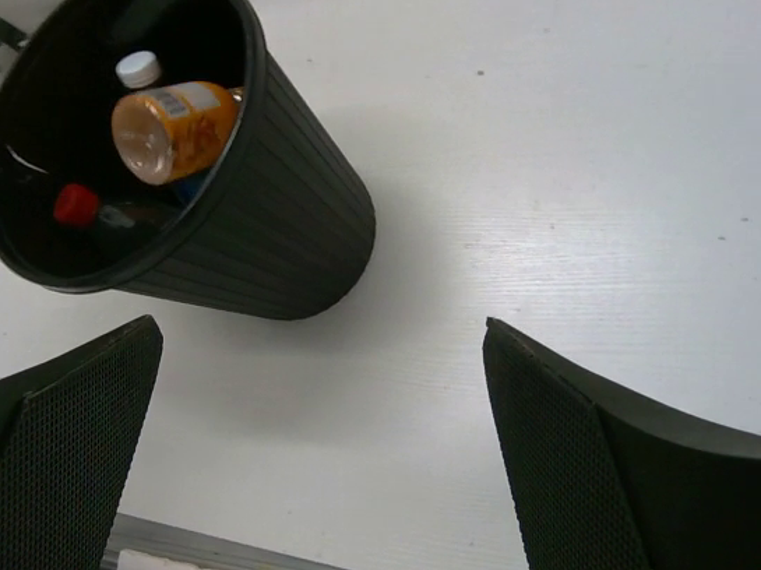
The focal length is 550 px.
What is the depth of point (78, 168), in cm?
45.9
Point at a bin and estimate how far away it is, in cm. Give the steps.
Pixel: (274, 235)
Edges: (51, 14), (239, 312)
Apparent size = √((239 - 51)² + (312 - 14)²) = 352 px
Real size ≈ 26.8 cm
Depth = focal length × real size / apparent size = 550 × 26.8 / 352 = 41.9 cm
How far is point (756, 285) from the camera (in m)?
0.411
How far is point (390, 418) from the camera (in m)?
0.498
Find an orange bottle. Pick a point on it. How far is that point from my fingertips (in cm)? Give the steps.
Where the fingertips would meet: pixel (320, 332), depth ≈ 14.9 cm
Orange bottle: pixel (169, 127), depth ≈ 37.6 cm
Forward = object depth - fingertip depth = 37.6 - 14.9 = 22.7 cm
Right of the fingertips ≈ -11.4 cm
Down from the fingertips ≈ -11.5 cm
Distance = √(forward² + right² + down²) = √(22.7² + (-11.4)² + (-11.5)²) = 27.9 cm
